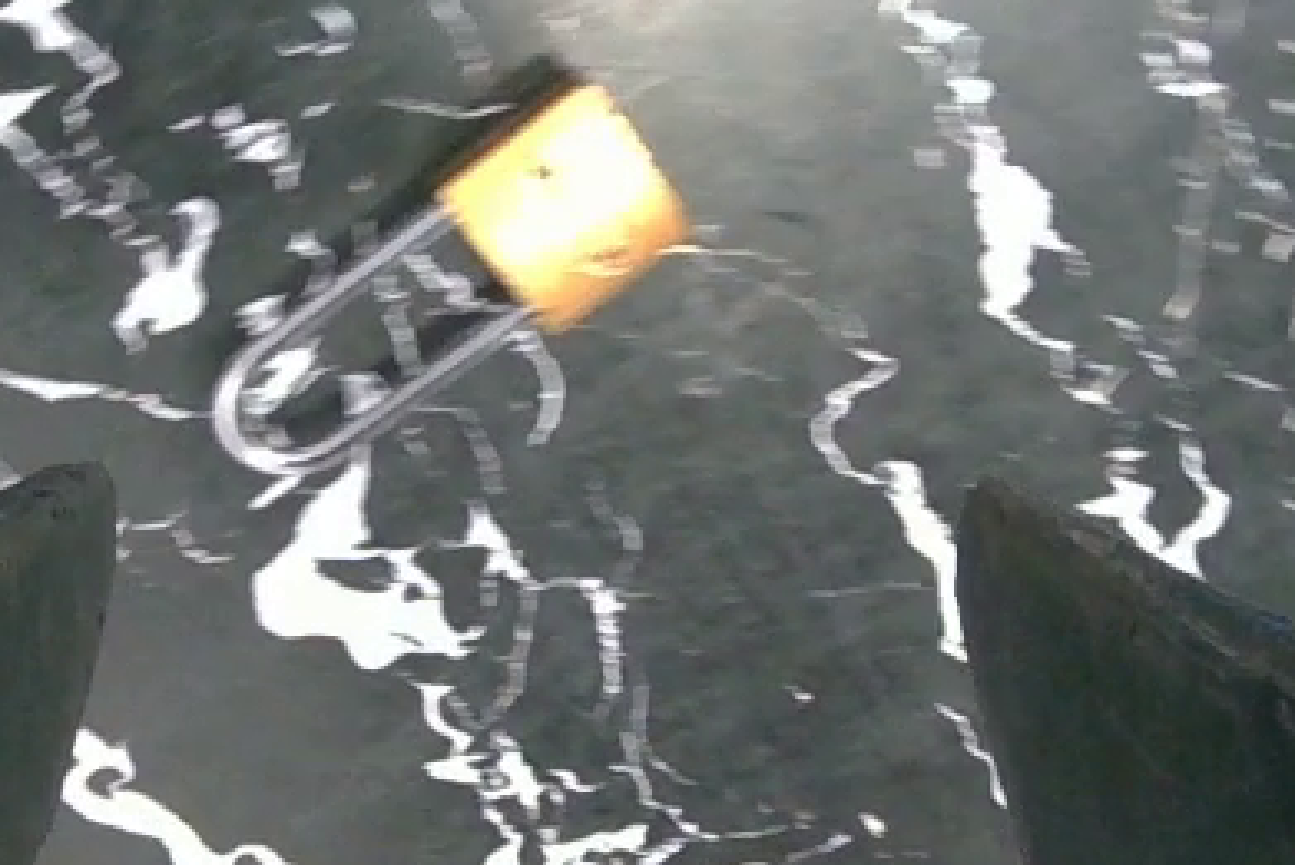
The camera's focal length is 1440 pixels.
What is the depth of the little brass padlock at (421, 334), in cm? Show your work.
True span ≈ 7.5 cm
Opposite edges: (277, 477), (632, 129)
Apparent span = √((632 - 277)² + (477 - 129)²) = 497 px
Distance = focal length × true span / apparent span = 1440 × 7.5 / 497 = 21.7 cm
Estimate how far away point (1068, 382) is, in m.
0.258
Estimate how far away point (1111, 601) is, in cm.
10.9
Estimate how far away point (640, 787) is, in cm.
27.4
